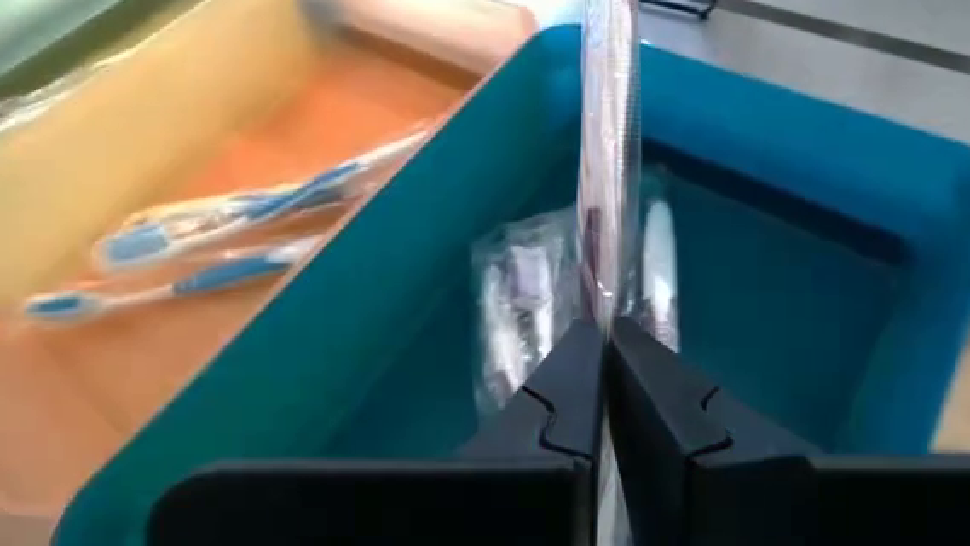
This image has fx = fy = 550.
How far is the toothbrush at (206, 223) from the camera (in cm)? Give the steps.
True size ≈ 14.2 cm
Edge pixels: (95, 261), (386, 164)
Apparent size = √((386 - 95)² + (261 - 164)²) = 307 px
Depth = focal length × true size / apparent size = 550 × 14.2 / 307 = 25.4 cm
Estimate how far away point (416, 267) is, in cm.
22.8
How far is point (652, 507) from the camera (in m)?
0.072
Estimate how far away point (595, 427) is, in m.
0.065
